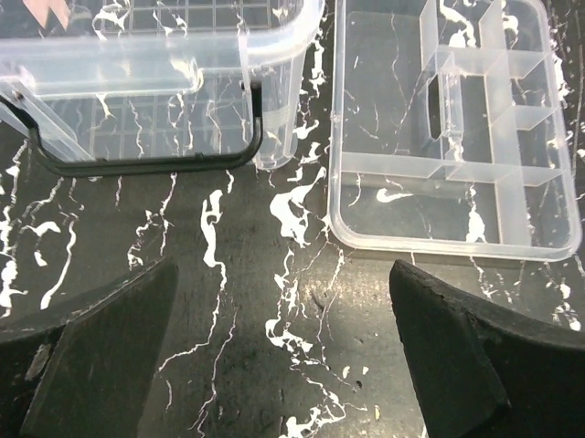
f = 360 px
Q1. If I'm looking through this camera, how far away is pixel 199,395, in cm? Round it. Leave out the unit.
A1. 21

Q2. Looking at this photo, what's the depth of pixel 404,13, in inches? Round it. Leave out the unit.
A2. 11

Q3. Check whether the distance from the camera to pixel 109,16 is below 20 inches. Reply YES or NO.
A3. YES

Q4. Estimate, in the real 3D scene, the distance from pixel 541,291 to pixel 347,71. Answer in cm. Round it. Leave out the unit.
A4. 21

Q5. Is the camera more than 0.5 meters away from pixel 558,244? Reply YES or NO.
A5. NO

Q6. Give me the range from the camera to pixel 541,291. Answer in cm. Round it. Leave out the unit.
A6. 23

